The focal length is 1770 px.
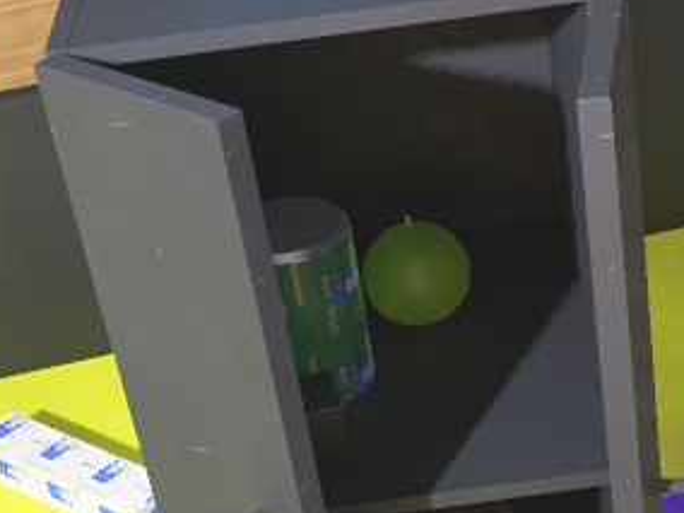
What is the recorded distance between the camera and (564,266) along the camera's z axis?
114.9cm

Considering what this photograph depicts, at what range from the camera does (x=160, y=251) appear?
0.823 meters

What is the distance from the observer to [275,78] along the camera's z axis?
1.152 m

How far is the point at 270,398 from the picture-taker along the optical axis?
817 millimetres

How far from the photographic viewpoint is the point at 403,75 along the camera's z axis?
3.777 ft

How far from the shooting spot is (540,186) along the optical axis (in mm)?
1192
